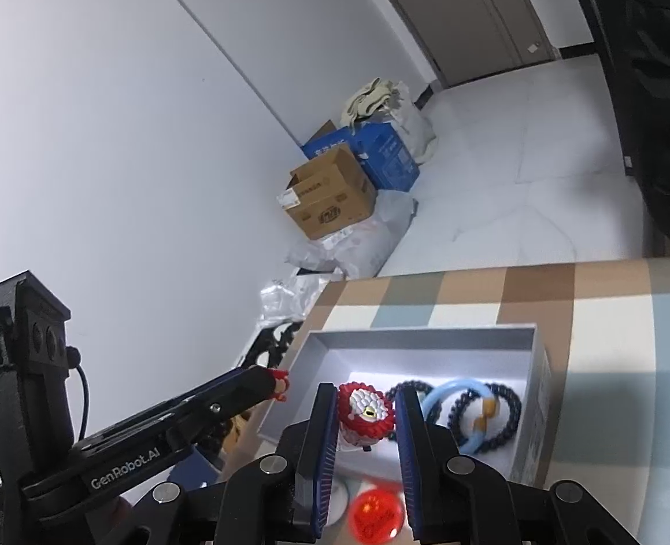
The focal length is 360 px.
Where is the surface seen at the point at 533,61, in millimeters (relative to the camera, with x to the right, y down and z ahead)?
(1223, -1401, 1739)

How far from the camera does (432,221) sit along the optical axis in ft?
3.865

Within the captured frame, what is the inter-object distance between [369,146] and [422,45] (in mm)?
1422

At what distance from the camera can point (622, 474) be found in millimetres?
123

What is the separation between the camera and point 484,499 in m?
0.059

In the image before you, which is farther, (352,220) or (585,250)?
(352,220)

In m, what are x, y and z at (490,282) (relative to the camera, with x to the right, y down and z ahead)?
(0.136, 0.007, 0.292)

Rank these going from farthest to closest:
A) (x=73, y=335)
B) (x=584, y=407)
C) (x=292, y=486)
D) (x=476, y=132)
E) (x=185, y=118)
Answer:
(x=476, y=132)
(x=185, y=118)
(x=73, y=335)
(x=584, y=407)
(x=292, y=486)

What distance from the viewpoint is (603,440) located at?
145 millimetres

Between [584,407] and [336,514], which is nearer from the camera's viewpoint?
[584,407]

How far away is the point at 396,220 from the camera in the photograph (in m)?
1.185

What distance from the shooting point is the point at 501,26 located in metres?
1.671

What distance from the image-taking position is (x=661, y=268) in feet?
0.602

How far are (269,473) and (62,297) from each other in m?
1.006

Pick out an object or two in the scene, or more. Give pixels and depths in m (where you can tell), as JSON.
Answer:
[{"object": "round pin", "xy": [366, 411], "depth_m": 0.116}, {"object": "light blue ring", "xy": [460, 393]}]

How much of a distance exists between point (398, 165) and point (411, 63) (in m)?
1.287

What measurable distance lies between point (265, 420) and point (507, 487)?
0.213m

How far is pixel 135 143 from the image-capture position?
92.3 cm
